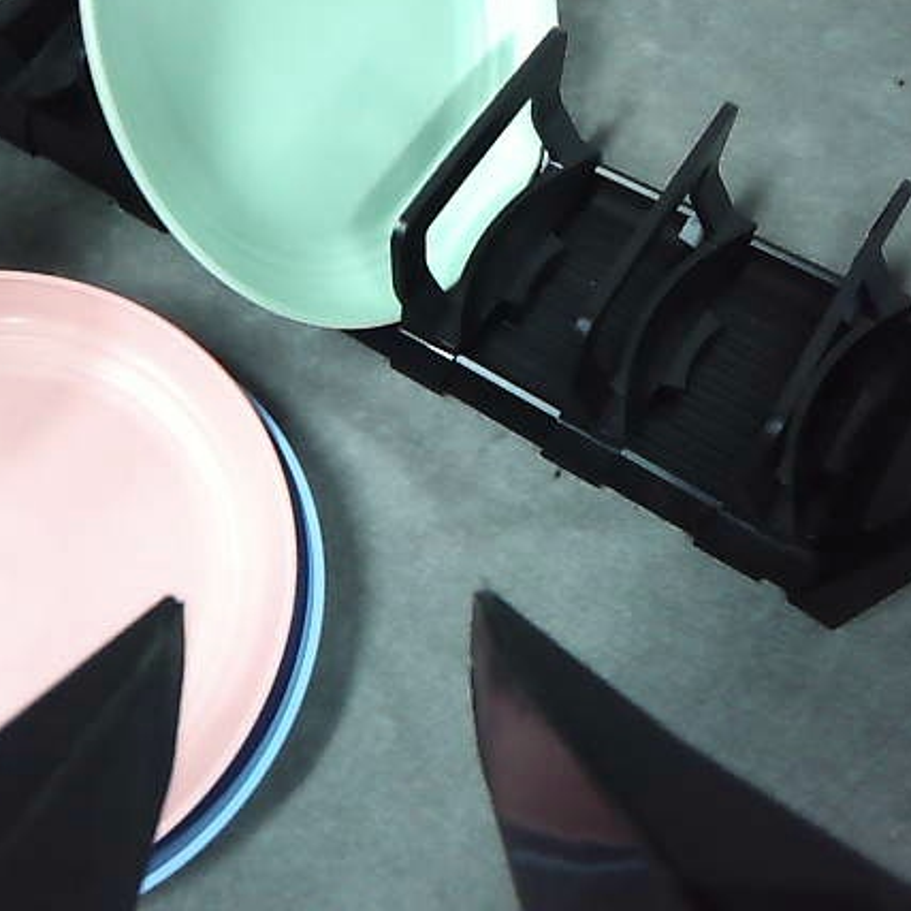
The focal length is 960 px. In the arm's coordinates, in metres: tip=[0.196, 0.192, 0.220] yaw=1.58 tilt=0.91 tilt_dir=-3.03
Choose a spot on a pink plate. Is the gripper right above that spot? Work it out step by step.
Pink plate: pixel (1, 461)
Spot straight below the gripper: (399, 827)
Offset right in the image ≈ -0.139 m
Offset up in the image ≈ 0.118 m
Image right, in the arm's axes = (cos(yaw), sin(yaw)) = (cos(1.58), sin(1.58)) = (-0.009, 1.000)
Image up, in the arm's axes = (-sin(yaw), cos(yaw)) = (-1.000, -0.009)
Move = offset right * image right + offset up * image up = -0.139 * (-0.009, 1.000) + 0.118 * (-1.000, -0.009) = (-0.117, -0.140) m
New position = tip + move = (0.196, 0.192) + (-0.117, -0.140) = (0.079, 0.052) m
Distance to move = sqrt((-0.117)^2 + (-0.140)^2) = 0.182 m
Lined up (within 0.02 m)? 0.182 >= 0.02, so no
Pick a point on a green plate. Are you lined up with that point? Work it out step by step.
Green plate: pixel (295, 45)
Spot straight below the gripper: (399, 827)
Offset right in the image ≈ -0.025 m
Offset up in the image ≈ 0.237 m
Image right, in the arm's axes = (cos(yaw), sin(yaw)) = (cos(1.58), sin(1.58)) = (-0.009, 1.000)
Image up, in the arm's axes = (-sin(yaw), cos(yaw)) = (-1.000, -0.009)
Move = offset right * image right + offset up * image up = -0.025 * (-0.009, 1.000) + 0.237 * (-1.000, -0.009) = (-0.237, -0.027) m
New position = tip + move = (0.196, 0.192) + (-0.237, -0.027) = (-0.041, 0.165) m
Distance to move = sqrt((-0.237)^2 + (-0.027)^2) = 0.239 m
Lined up (within 0.02 m)? 0.239 >= 0.02, so no
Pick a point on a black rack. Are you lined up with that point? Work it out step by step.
Black rack: pixel (645, 336)
Spot straight below the gripper: (399, 827)
Offset right in the image ≈ 0.089 m
Offset up in the image ≈ 0.150 m
Image right, in the arm's axes = (cos(yaw), sin(yaw)) = (cos(1.58), sin(1.58)) = (-0.009, 1.000)
Image up, in the arm's axes = (-sin(yaw), cos(yaw)) = (-1.000, -0.009)
Move = offset right * image right + offset up * image up = 0.089 * (-0.009, 1.000) + 0.150 * (-1.000, -0.009) = (-0.151, 0.088) m
New position = tip + move = (0.196, 0.192) + (-0.151, 0.088) = (0.045, 0.280) m
Distance to move = sqrt((-0.151)^2 + 0.088^2) = 0.175 m
Lined up (within 0.02 m)? 0.175 >= 0.02, so no
